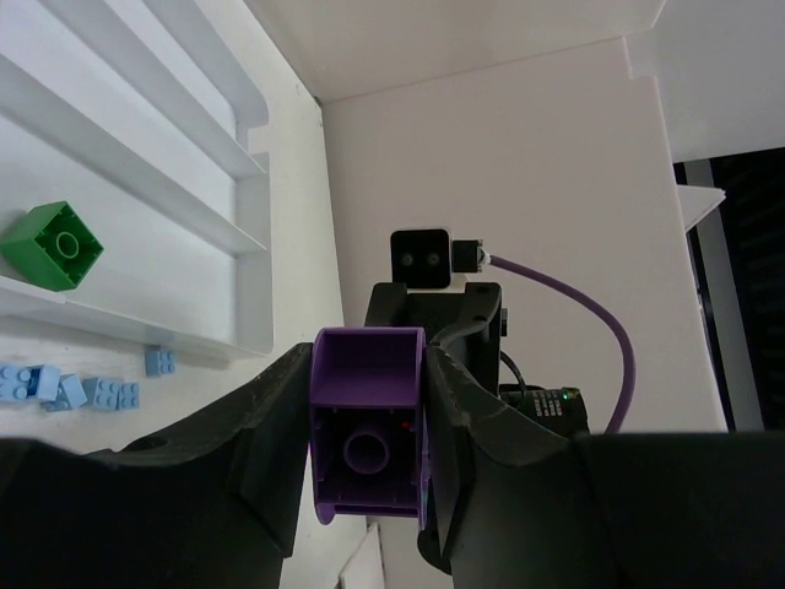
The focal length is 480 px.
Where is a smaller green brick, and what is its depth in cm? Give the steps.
Location: (50, 246)
Edge pixels: (25, 275), (80, 220)
Span in pixels = sqrt((80 - 25)^2 + (275 - 220)^2) = 78 px
Real span ≈ 3.6 cm
Depth = focal length * real span / span in pixels = 480 * 3.6 / 78 = 22.2 cm
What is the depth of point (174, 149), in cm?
37.3
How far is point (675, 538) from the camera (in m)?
0.030
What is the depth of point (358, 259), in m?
0.818
